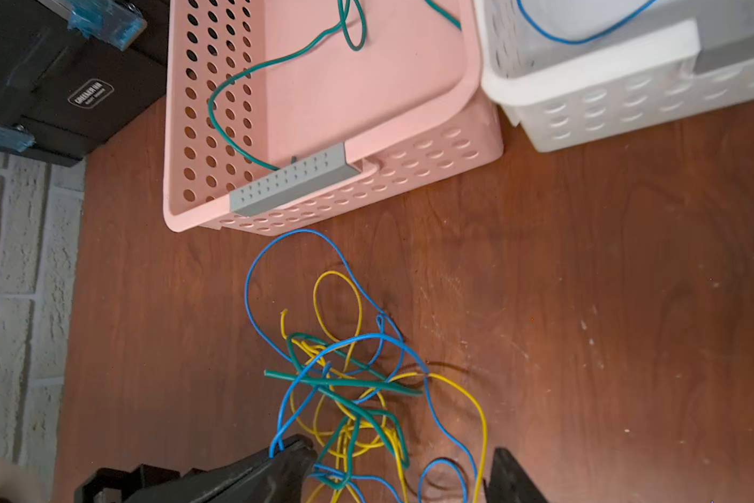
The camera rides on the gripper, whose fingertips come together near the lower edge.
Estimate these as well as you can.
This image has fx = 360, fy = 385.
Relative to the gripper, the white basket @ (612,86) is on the right.
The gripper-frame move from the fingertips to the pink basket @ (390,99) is 0.6 cm left, 7.3 cm up and 21.2 cm forward.
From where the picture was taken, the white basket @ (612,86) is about 12.4 cm away.
